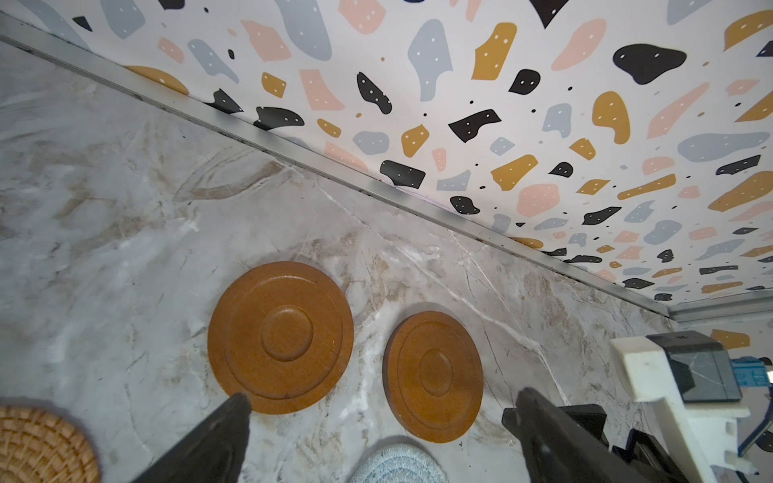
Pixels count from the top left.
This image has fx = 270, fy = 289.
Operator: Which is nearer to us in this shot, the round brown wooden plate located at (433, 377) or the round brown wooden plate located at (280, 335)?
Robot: the round brown wooden plate located at (280, 335)
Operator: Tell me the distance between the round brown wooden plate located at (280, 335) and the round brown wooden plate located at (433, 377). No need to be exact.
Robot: 15 centimeters
